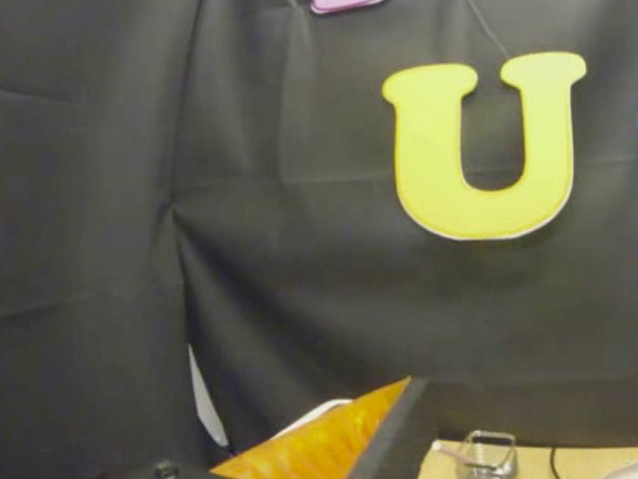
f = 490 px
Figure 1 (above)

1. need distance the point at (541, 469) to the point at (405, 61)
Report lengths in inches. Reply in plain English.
About 33.9 inches, straight-line.
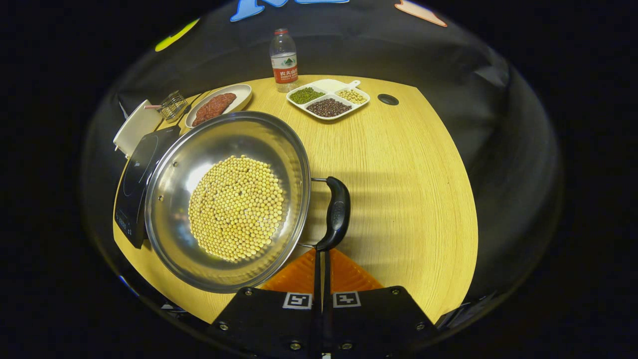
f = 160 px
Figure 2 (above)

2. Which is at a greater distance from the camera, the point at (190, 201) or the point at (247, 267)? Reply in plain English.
The point at (190, 201), it's more distant.
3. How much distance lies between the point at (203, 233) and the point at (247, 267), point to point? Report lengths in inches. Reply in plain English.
It's about 3.8 inches.
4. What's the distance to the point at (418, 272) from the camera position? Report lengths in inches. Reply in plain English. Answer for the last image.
6.1 inches from the camera.
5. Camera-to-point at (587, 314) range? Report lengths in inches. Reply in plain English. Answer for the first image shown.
About 26.3 inches from the camera.
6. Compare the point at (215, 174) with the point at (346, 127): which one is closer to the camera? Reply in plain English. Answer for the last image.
Should be the point at (215, 174).
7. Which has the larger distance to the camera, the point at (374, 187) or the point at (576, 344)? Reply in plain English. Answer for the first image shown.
The point at (374, 187) is farther.
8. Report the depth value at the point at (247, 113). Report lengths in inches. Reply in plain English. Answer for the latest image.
The camera is 8.1 inches from the point at (247, 113).
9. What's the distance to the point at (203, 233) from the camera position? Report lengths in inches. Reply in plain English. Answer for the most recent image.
7.2 inches.
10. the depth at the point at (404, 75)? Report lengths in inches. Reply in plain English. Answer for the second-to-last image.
Roughly 32.3 inches from the viewpoint.
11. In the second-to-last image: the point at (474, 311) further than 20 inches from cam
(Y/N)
Y.
